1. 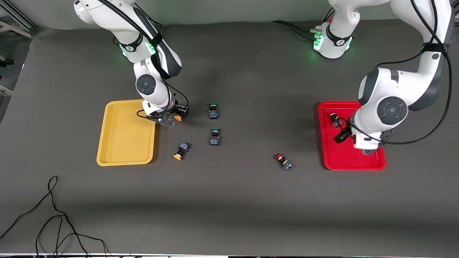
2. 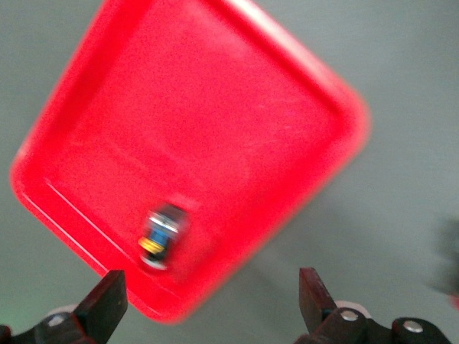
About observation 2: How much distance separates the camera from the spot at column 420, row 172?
about 0.274 meters
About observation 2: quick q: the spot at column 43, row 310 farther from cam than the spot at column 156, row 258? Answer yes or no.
yes
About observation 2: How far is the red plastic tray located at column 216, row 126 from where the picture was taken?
about 0.308 meters
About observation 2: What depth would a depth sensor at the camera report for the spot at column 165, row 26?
about 0.298 meters
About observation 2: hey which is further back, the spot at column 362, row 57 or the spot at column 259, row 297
the spot at column 259, row 297
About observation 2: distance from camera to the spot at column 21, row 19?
about 0.333 meters
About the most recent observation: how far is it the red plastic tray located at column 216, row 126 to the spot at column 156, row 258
about 0.153 meters
